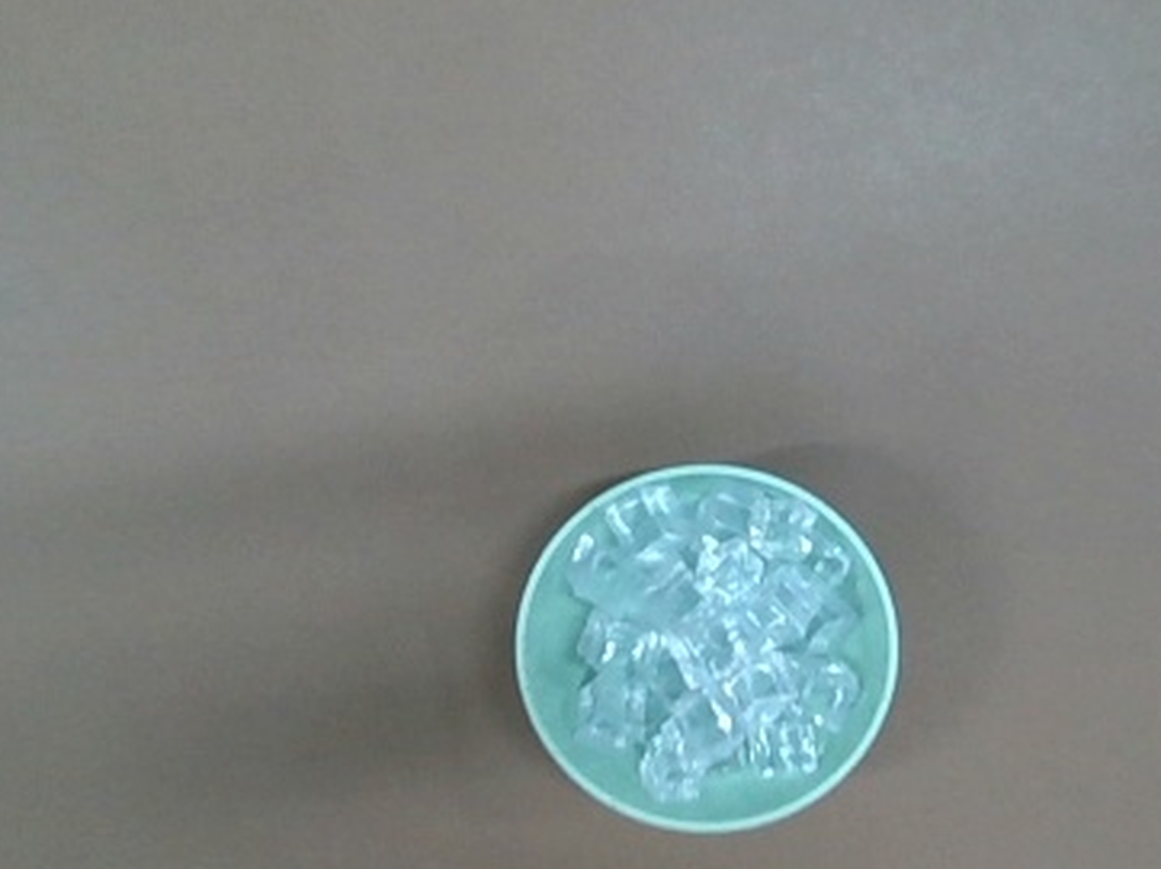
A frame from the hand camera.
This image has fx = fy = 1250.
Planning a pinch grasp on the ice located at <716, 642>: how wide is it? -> 3.8 inches
